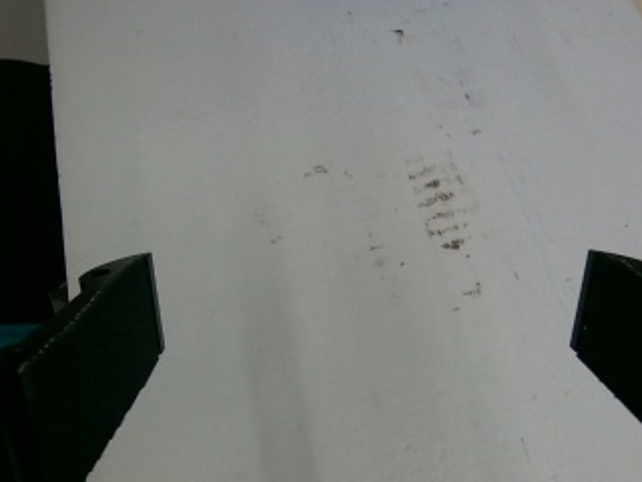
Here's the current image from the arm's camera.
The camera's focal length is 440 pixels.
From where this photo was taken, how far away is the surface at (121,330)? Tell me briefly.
Looks like 8.1 cm.

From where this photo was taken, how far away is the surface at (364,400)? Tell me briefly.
Looks like 25.1 cm.

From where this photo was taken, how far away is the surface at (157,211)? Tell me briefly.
Looks like 27.0 cm.

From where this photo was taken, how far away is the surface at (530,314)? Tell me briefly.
Looks like 28.7 cm.

